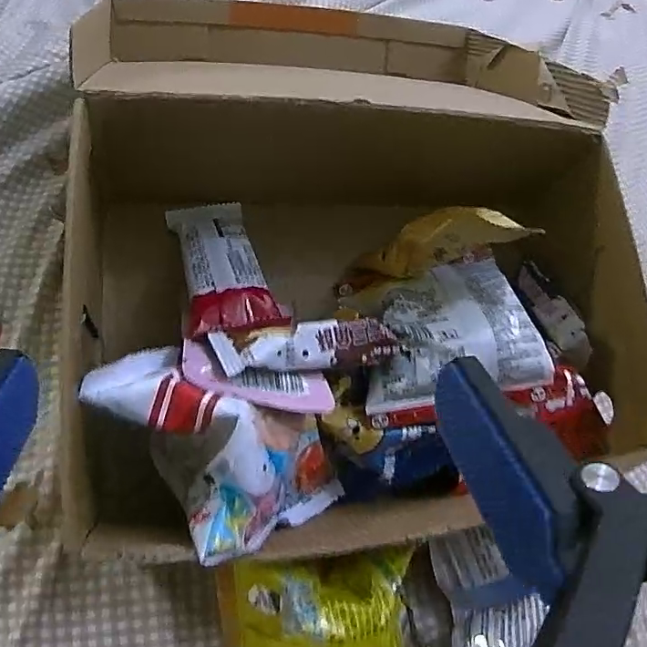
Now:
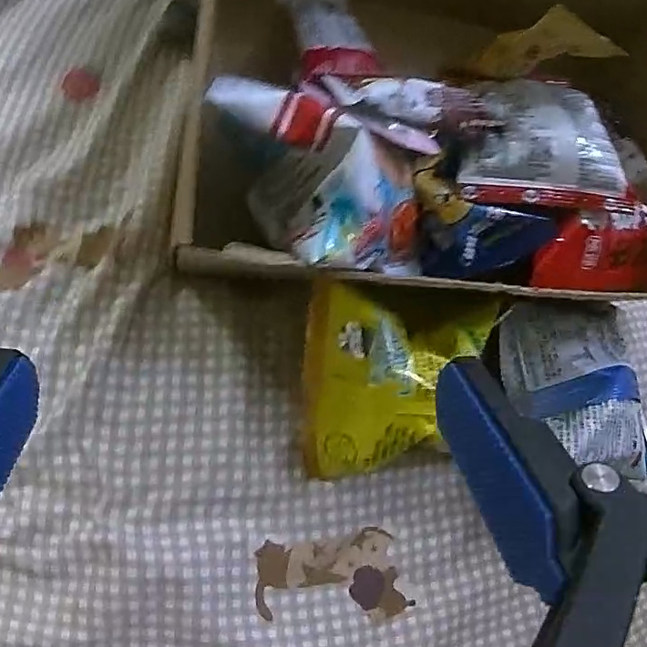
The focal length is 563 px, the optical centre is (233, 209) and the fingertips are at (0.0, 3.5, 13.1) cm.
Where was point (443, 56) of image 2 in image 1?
[352, 249]
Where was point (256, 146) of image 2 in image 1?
[140, 430]
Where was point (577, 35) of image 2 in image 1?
[483, 231]
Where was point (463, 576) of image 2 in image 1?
out of view
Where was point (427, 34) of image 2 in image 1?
[333, 228]
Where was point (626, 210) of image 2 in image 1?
[557, 394]
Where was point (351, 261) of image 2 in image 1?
[242, 548]
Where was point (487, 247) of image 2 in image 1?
[407, 460]
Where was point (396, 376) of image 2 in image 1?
[307, 631]
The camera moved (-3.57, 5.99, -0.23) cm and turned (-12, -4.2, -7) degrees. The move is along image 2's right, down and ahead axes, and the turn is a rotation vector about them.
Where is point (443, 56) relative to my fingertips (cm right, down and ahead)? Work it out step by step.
Match in image 1: (352, 249)
Lens distortion: too large to triangulate
Depth by eye ≈ 32.0 cm
Right of the camera ≈ 12.9 cm
Down from the camera ≈ -9.4 cm
From the fingertips = (right, down, depth) - fingertips = (12.9, -9.4, 32.0) - (0.0, 3.5, 13.1) = (12.9, -12.9, 18.9) cm
Is that point where the fingertips would close? no
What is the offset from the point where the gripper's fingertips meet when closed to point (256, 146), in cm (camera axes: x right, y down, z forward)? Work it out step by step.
Match in image 1: (140, 430)
Lens distortion: too large to triangulate
Depth by eye ≈ 21.5 cm
Right of the camera = (x - centre x) * depth / focal length = (256 - 233) * 21.5 / 563 = 0.9 cm
Down from the camera = (y - centre y) * depth / focal length = (146 - 209) * 21.5 / 563 = -2.4 cm
From the fingertips = (right, down, depth) - fingertips = (0.9, -2.4, 21.5) - (0.0, 3.5, 13.1) = (0.9, -5.9, 8.4) cm
Is that point where the fingertips would close? no
